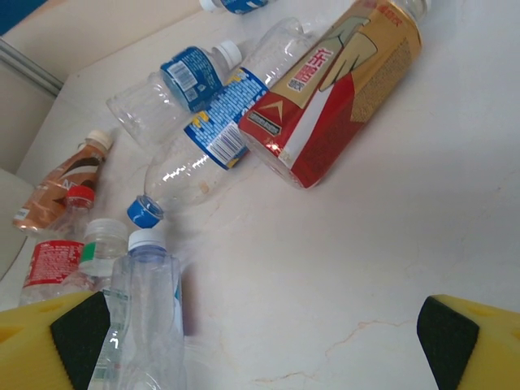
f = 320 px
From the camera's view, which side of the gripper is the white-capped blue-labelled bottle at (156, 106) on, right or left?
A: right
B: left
B
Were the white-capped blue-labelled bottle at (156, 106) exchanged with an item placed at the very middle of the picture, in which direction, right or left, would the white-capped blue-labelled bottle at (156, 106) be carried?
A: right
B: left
A
